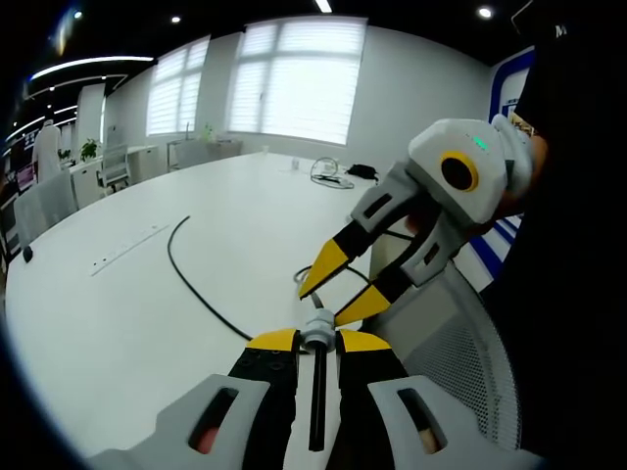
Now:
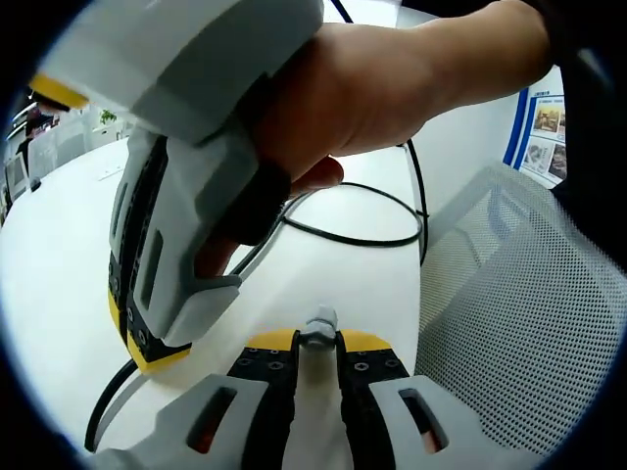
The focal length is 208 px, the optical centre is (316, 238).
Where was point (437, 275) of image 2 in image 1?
hidden
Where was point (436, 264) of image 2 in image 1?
hidden
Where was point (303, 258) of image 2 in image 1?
hidden
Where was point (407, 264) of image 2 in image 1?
hidden
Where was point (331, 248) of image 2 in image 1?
hidden
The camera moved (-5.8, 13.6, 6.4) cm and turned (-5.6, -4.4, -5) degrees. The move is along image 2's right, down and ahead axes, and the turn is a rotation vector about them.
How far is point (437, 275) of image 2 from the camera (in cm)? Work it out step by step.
In image 1: hidden, so can't triangulate
Depth ≈ 24.6 cm
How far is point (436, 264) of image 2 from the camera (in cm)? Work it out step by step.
In image 1: hidden, so can't triangulate
Depth ≈ 26.0 cm
